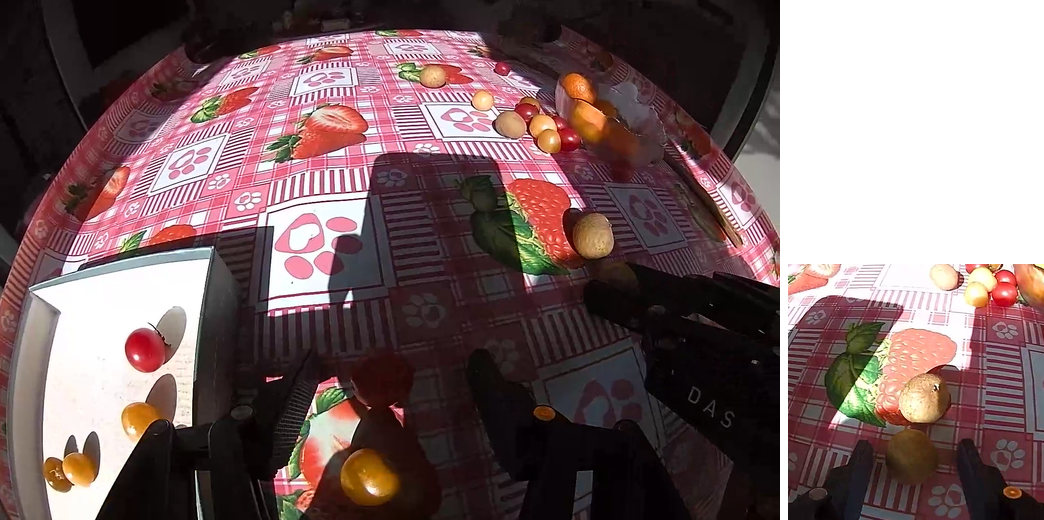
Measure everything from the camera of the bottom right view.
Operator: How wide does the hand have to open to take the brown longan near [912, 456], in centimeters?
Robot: 2.5 cm
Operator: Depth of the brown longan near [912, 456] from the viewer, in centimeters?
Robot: 10.9 cm
